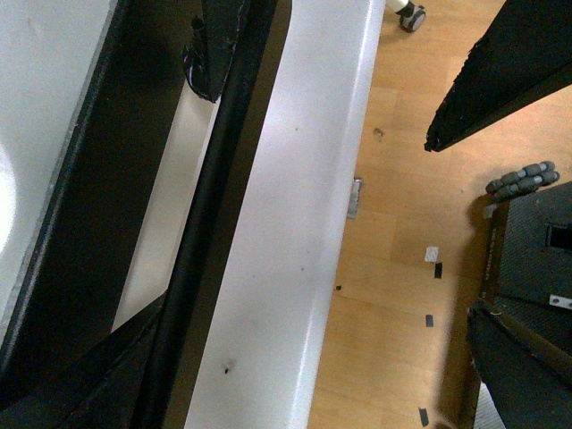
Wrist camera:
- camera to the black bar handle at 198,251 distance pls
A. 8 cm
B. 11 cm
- A.
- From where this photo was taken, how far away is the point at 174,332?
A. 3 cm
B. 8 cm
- B.
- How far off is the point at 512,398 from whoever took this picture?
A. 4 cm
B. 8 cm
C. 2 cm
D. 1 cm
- B.
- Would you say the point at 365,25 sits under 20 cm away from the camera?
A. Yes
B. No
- B.
